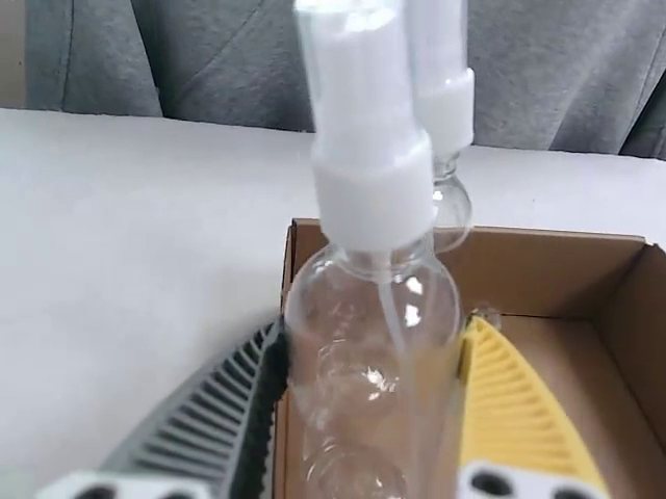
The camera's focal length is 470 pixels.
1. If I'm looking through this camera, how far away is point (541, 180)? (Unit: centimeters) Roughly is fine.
42 cm
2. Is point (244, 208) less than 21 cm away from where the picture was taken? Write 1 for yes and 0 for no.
0
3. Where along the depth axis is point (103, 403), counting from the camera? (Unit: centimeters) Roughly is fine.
23 cm
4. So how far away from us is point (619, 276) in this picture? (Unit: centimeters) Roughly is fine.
26 cm
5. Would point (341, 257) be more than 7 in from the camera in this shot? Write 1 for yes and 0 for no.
0
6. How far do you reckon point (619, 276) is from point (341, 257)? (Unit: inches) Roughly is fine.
9 in
